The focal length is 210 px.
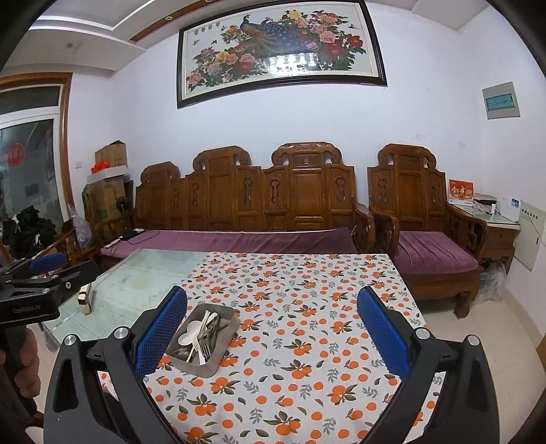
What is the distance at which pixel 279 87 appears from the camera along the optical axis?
54.10 inches

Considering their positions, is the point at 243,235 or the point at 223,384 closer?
the point at 223,384

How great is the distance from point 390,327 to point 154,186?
7.182ft

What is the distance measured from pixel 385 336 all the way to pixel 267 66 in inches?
72.59

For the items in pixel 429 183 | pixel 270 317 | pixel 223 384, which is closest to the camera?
pixel 223 384

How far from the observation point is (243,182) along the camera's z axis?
1.616 meters

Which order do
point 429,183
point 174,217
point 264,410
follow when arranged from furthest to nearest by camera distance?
point 174,217, point 429,183, point 264,410

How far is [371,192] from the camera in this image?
4.621ft

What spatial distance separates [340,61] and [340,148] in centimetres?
74.6

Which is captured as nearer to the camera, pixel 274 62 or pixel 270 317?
pixel 270 317

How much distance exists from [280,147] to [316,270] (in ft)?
3.482

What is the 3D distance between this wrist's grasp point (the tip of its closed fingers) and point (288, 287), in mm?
599

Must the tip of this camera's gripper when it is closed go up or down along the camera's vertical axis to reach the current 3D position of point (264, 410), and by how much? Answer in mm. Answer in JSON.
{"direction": "down", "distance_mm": 309}

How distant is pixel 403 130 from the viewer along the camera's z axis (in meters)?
1.251

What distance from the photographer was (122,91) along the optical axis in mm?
1626

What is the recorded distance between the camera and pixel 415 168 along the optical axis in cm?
127.7

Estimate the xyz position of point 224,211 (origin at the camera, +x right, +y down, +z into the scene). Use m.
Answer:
(-0.380, -0.151, 1.670)

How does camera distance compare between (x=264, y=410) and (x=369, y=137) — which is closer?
(x=264, y=410)

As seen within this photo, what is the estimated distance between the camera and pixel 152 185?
6.009ft

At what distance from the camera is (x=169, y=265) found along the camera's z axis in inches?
35.73

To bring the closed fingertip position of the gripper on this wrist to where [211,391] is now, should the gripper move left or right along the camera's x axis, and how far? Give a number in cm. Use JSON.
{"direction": "left", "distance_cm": 12.9}

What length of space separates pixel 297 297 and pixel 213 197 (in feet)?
4.196

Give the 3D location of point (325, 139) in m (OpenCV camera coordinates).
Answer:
(0.401, -0.677, 1.433)

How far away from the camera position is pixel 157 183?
181.3 cm

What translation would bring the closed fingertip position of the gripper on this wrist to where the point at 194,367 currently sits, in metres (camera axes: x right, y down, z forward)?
(-0.164, 0.253, 0.227)

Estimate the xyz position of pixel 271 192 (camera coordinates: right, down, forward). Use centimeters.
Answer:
(0.1, -29.1, 157.3)

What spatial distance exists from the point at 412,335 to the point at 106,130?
3114mm
